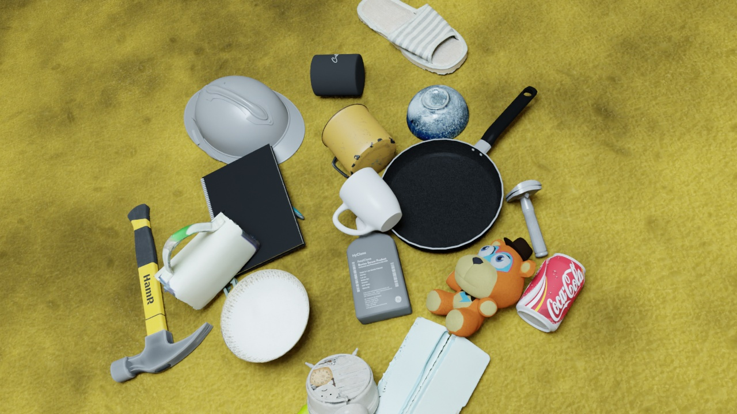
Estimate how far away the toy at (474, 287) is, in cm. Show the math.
Opposite edges: (433, 313), (528, 245)
True size parallel to the image plane ≈ 17.5 cm
Apparent size = √((528 − 433)² + (313 − 245)²) = 117 px
Focal length ≈ 530 px
Distance from the camera = focal length × true size ÷ apparent size = 530 × 17.5 ÷ 117 = 79.3 cm
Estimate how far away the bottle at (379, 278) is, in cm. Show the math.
Opposite edges: (366, 235), (386, 320)
True size parallel to the image plane ≈ 14.0 cm
Apparent size = √((386 − 366)² + (320 − 235)²) = 87 px
Distance from the camera = focal length × true size ÷ apparent size = 530 × 14.0 ÷ 87 = 85.3 cm
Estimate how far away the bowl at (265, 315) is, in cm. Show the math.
Opposite edges: (265, 269), (265, 362)
True size parallel to the image plane ≈ 14.8 cm
Apparent size = 362 − 269 = 93 px
Distance from the camera = focal length × true size ÷ apparent size = 530 × 14.8 ÷ 93 = 84.3 cm
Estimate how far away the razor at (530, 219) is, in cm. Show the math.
Opposite edges: (530, 179), (537, 257)
True size parallel to the image plane ≈ 12.3 cm
Apparent size = √((537 − 530)² + (257 − 179)²) = 78 px
Distance from the camera = focal length × true size ÷ apparent size = 530 × 12.3 ÷ 78 = 83.6 cm
